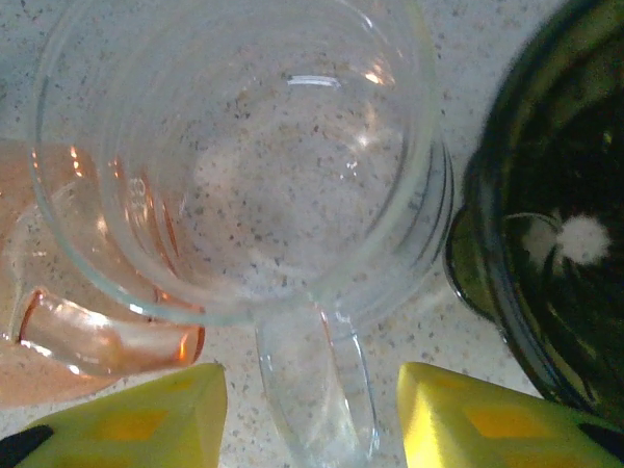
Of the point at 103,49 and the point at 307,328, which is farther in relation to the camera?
the point at 103,49

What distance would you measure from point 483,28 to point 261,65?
90 mm

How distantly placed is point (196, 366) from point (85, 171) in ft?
0.440

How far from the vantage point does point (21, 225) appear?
18.8cm

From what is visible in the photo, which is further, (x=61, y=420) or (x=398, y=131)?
(x=398, y=131)

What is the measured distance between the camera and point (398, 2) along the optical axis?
16.5 centimetres

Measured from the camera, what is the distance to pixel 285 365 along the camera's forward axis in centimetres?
16.0

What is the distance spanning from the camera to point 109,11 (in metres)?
0.190

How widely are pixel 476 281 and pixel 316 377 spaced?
70 millimetres

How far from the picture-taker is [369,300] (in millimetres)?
157

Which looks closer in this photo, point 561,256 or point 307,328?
point 561,256

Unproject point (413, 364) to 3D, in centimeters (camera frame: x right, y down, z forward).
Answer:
(2.2, 2.8, 8.8)

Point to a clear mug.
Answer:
[232,155]

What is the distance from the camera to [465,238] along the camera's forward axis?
5.95 inches

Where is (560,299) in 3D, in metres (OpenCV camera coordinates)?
(0.082, 0.022, 0.135)

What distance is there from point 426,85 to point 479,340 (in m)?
0.098

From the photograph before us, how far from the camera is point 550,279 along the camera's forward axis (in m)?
0.136

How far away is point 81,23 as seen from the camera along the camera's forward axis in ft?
0.630
